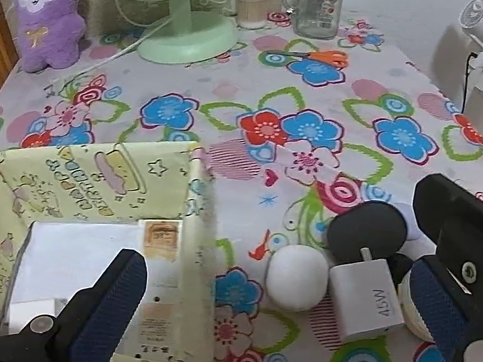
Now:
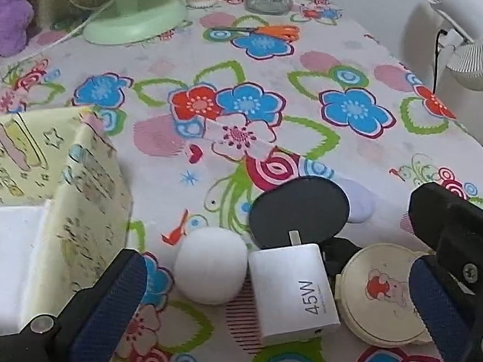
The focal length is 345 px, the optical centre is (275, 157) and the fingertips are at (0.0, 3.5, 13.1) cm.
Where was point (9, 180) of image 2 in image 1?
[100, 202]
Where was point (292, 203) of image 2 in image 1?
[362, 224]
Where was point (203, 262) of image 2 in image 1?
[291, 276]
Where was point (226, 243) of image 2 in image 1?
[309, 259]
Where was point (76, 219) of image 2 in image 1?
[204, 245]
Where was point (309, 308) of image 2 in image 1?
[381, 311]
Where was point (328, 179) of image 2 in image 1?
[388, 203]
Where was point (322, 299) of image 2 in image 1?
[392, 304]
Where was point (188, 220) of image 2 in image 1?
[270, 238]
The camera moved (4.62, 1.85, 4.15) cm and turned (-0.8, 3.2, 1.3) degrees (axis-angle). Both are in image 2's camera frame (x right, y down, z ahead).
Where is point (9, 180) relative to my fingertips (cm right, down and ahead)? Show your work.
Match in image 1: (100, 202)
Lens distortion: too large to triangulate
Estimated depth ≈ 20.3 cm
Right of the camera ≈ -20.1 cm
Down from the camera ≈ 1.7 cm
Offset = (right, down, depth) − fingertips = (-20.1, 1.7, 20.3) − (0.0, 3.5, 13.1) = (-20.1, -1.8, 7.2) cm
Between the fingers? no
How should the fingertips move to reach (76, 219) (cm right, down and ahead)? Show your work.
Match in image 1: (204, 245)
Lens distortion: too large to triangulate
Estimated depth ≈ 14.8 cm
Right of the camera ≈ -9.8 cm
Down from the camera ≈ 3.0 cm
Offset = (right, down, depth) − fingertips = (-9.8, 3.0, 14.8) − (0.0, 3.5, 13.1) = (-9.8, -0.5, 1.7) cm
Between the fingers? no
